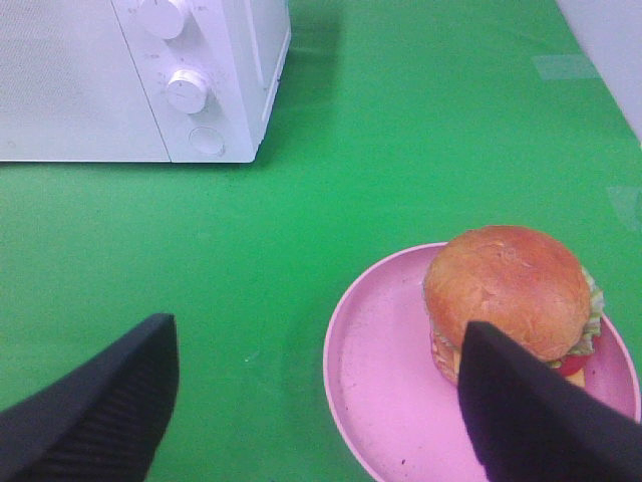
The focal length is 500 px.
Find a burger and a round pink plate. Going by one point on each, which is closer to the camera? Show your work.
Burger: at (507, 291), depth ≈ 29.6 cm
Round pink plate: at (386, 373), depth ≈ 37.0 cm
Depths: 29.6 < 37.0
Answer: burger
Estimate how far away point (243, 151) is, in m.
0.53
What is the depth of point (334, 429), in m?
0.35
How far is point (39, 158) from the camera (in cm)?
55.8
